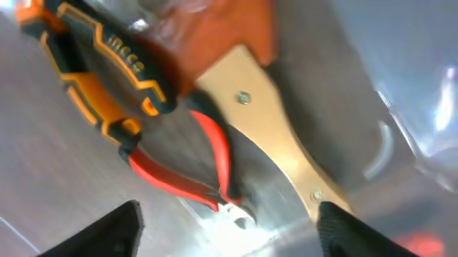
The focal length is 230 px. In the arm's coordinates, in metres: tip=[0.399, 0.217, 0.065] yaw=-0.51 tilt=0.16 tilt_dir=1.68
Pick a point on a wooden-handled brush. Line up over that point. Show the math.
Wooden-handled brush: pixel (275, 143)
Where the gripper would land: (237, 146)
Gap right in the picture ~ 0.024 m
Gap up in the picture ~ 0.012 m
Picture right, in the arm's axes = (cos(yaw), sin(yaw)) = (cos(-0.51), sin(-0.51)) = (0.873, -0.488)
Picture up, in the arm's axes = (-sin(yaw), cos(yaw)) = (0.488, 0.873)
Move = gap right * picture right + gap up * picture up = 0.024 * (0.873, -0.488) + 0.012 * (0.488, 0.873) = (0.027, -0.001) m
Target = tip + move = (0.399, 0.217) + (0.027, -0.001) = (0.426, 0.216) m
Distance to move = sqrt(0.027**2 + (-0.001)**2) = 0.027 m
Already lined up (within 0.02 m)? 0.027 >= 0.02, so no
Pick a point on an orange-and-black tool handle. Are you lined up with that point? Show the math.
Orange-and-black tool handle: pixel (123, 58)
Where the gripper would land: (237, 146)
Gap right in the picture ~ -0.060 m
Gap up in the picture ~ 0.060 m
Picture right, in the arm's axes = (cos(yaw), sin(yaw)) = (cos(-0.51), sin(-0.51)) = (0.873, -0.488)
Picture up, in the arm's axes = (-sin(yaw), cos(yaw)) = (0.488, 0.873)
Move = gap right * picture right + gap up * picture up = -0.060 * (0.873, -0.488) + 0.060 * (0.488, 0.873) = (-0.023, 0.082) m
Target = tip + move = (0.399, 0.217) + (-0.023, 0.082) = (0.376, 0.299) m
Distance to move = sqrt((-0.023)**2 + 0.082**2) = 0.085 m
Lined up (within 0.02 m)? 0.085 >= 0.02, so no
